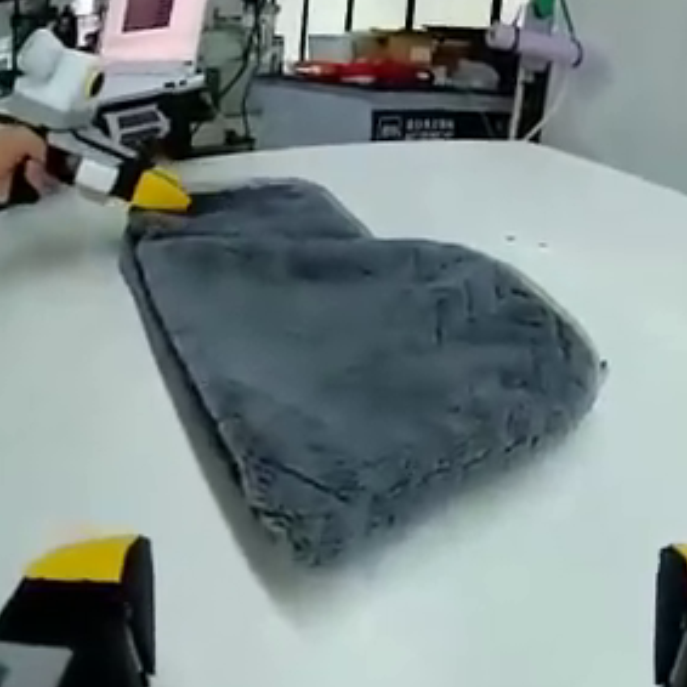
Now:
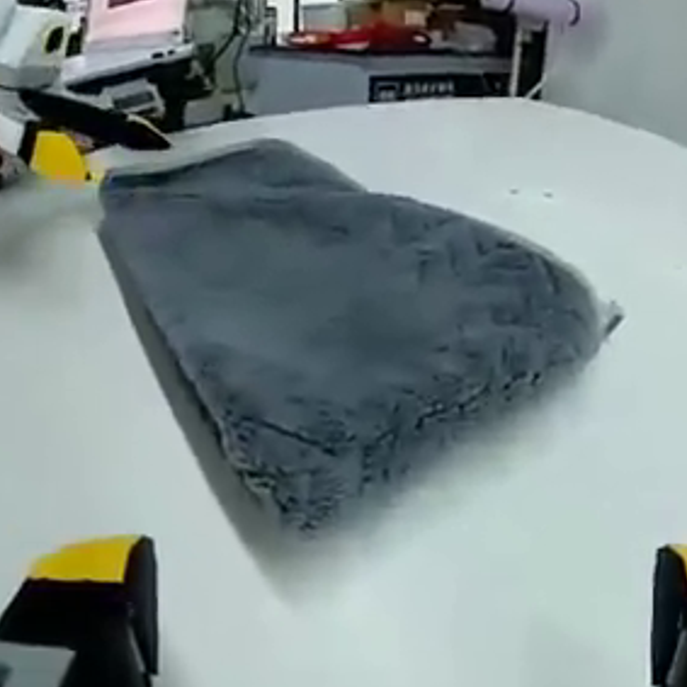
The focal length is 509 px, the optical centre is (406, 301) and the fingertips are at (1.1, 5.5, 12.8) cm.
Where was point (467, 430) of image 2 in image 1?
[471, 482]
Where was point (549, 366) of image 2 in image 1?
[547, 431]
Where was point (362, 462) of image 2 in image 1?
[372, 509]
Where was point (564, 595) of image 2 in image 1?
[560, 636]
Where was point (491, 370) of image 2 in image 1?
[496, 434]
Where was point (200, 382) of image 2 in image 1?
[222, 422]
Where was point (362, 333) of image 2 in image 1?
[378, 385]
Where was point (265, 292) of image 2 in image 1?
[285, 335]
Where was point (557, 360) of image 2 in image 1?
[554, 426]
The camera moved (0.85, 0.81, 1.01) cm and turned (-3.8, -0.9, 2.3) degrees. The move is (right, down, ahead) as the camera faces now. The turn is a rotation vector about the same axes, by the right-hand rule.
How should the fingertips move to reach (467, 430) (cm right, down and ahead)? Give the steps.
Match in image 1: (471, 482)
Lens distortion: too large to triangulate
Depth ≈ 21.2 cm
Right of the camera ≈ 2.6 cm
Down from the camera ≈ 5.6 cm
From the fingertips = (right, down, depth) - fingertips = (2.6, 5.6, 21.2) - (1.1, 5.5, 12.8) = (1.5, 0.1, 8.4) cm
Between the fingers? no
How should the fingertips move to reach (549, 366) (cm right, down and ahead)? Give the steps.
Match in image 1: (547, 431)
Lens distortion: too large to triangulate
Depth ≈ 20.5 cm
Right of the camera ≈ 5.9 cm
Down from the camera ≈ 2.7 cm
From the fingertips = (right, down, depth) - fingertips = (5.9, 2.7, 20.5) - (1.1, 5.5, 12.8) = (4.8, -2.8, 7.7) cm
Between the fingers? no
